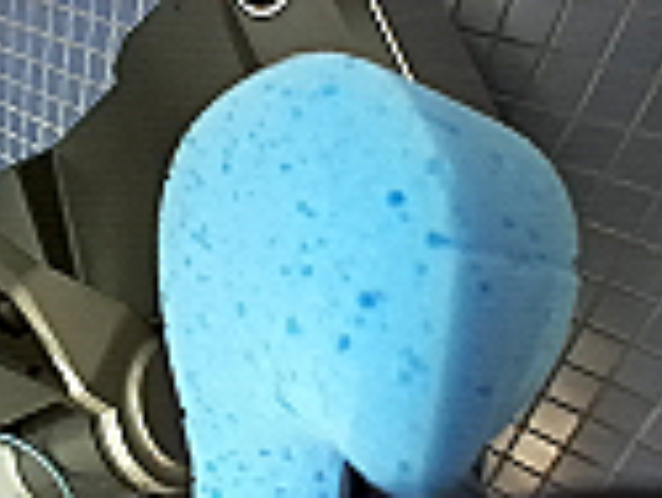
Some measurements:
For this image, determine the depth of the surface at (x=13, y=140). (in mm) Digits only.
916
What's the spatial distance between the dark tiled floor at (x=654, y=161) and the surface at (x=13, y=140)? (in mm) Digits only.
1081
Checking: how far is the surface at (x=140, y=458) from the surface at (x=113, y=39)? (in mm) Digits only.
693
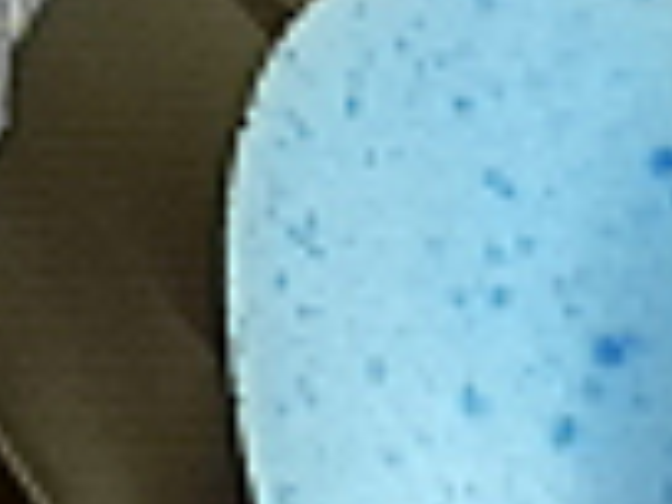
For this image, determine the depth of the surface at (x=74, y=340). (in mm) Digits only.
495
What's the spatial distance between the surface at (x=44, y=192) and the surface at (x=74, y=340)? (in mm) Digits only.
80
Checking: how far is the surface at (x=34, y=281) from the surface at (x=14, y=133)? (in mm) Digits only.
79
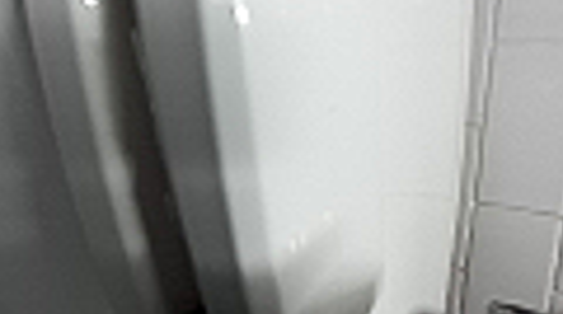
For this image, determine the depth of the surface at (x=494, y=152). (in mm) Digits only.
428
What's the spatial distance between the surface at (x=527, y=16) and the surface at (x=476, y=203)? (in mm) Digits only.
190
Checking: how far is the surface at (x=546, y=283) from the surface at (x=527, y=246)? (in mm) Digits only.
41
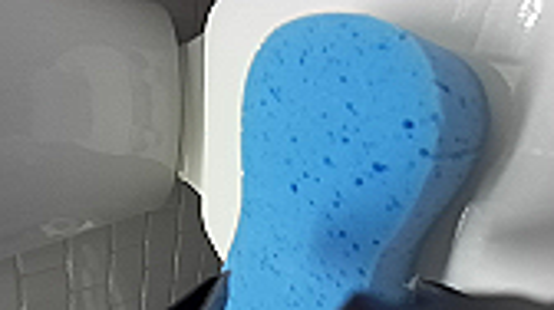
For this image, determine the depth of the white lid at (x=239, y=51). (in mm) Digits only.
315
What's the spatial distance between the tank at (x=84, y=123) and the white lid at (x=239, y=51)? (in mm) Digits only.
187
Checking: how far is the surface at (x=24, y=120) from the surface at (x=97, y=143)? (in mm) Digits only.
67
